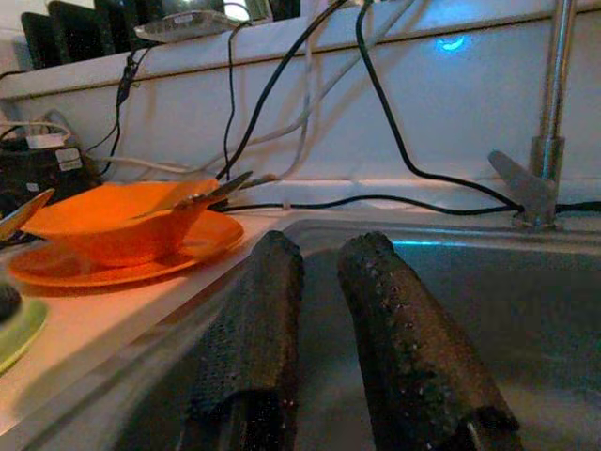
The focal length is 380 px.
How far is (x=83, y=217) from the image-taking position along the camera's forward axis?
414mm

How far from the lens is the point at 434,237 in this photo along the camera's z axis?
379mm

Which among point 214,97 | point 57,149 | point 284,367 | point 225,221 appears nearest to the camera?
point 284,367

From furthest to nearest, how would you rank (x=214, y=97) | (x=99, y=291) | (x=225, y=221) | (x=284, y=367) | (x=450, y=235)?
(x=214, y=97)
(x=225, y=221)
(x=450, y=235)
(x=99, y=291)
(x=284, y=367)

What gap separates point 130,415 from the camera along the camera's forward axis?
0.194m

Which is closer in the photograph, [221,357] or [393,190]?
[221,357]

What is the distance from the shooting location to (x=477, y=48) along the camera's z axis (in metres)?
0.371

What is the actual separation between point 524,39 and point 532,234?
185 millimetres

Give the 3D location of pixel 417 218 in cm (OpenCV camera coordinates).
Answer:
(13.3, -0.3, 42.5)

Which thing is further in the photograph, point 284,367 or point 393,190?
point 393,190

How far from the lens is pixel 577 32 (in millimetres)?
339

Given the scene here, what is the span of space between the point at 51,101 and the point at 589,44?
2.570ft

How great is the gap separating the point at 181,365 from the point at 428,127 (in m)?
0.341

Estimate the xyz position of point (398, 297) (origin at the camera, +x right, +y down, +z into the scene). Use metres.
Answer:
(0.019, 0.014, 0.071)

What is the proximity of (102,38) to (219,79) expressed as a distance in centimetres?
29.3

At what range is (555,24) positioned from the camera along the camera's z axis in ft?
1.050

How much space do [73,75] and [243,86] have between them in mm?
326

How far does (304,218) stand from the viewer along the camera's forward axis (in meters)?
0.466

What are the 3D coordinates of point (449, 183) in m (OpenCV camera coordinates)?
(0.167, -0.042, 0.419)

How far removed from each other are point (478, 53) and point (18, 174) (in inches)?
25.97

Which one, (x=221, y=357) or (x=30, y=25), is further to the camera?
(x=30, y=25)

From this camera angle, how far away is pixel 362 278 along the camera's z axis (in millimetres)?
83

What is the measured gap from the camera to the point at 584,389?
0.348 meters
